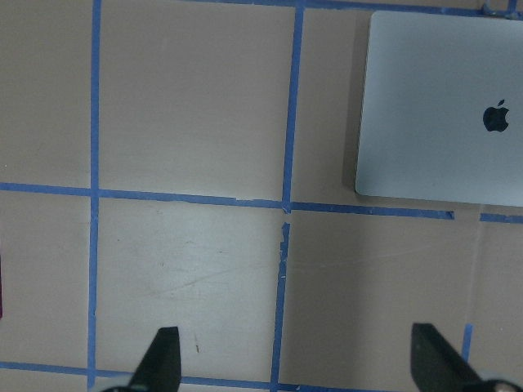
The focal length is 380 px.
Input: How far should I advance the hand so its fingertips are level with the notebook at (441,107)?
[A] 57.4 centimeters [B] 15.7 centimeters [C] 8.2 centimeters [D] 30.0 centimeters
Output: D
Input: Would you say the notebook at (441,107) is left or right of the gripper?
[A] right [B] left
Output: A
